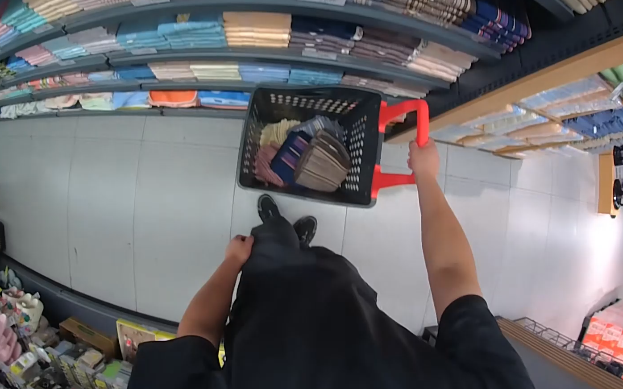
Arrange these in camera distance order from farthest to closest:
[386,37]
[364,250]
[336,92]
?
[364,250]
[336,92]
[386,37]

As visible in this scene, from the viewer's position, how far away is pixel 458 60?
70.0 centimetres

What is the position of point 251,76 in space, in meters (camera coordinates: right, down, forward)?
(-0.234, -0.458, 0.977)

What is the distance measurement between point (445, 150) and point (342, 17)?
1.374 m

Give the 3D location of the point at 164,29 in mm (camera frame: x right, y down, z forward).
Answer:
(-408, -453, 576)

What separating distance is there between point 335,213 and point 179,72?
1.066 m

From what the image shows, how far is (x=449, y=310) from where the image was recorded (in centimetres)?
31.9

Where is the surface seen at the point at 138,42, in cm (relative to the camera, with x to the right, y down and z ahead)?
(-56.4, -49.2, 65.6)

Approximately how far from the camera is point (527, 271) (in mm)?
1958

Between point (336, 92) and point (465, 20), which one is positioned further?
point (336, 92)

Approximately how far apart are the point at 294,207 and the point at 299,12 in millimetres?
1045

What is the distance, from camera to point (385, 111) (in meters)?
0.834

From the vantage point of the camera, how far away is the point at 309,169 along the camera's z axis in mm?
1097

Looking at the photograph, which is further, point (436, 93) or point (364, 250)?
point (364, 250)

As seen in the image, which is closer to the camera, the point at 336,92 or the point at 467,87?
the point at 467,87

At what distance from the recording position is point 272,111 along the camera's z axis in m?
1.237

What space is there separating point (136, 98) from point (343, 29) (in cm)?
115.7

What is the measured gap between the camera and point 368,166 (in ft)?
2.999

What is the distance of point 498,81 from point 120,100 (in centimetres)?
172.2

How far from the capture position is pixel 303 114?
1250 mm

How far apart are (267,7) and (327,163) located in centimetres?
64.0

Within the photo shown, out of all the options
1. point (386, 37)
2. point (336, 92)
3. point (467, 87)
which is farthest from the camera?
point (336, 92)

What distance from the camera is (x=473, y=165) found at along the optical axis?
5.601 feet
